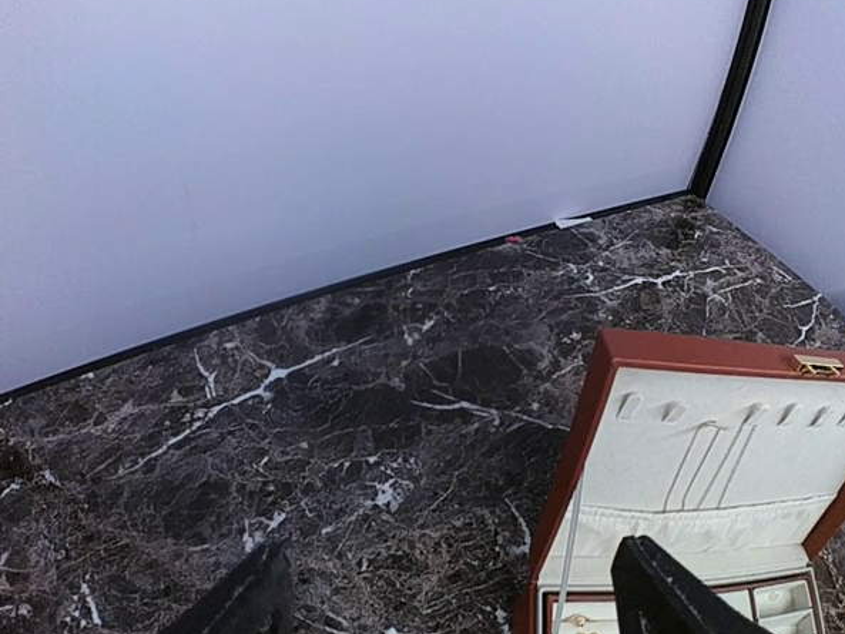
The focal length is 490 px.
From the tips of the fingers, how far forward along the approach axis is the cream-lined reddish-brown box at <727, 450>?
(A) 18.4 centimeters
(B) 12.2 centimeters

B

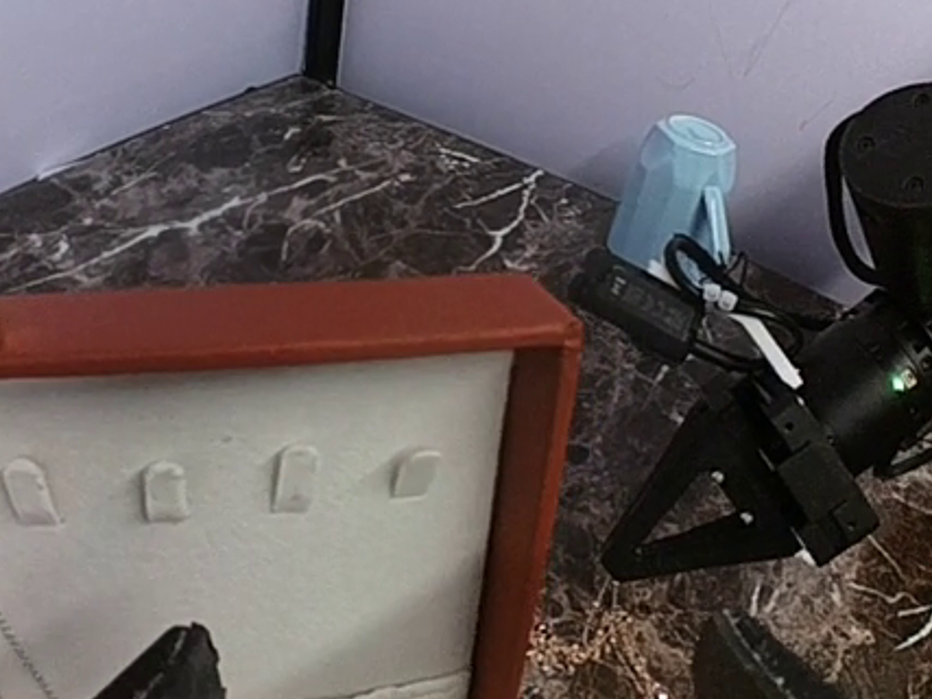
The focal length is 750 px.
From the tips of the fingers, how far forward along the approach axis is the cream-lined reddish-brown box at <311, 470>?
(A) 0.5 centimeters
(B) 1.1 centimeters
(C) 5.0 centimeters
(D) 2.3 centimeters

C

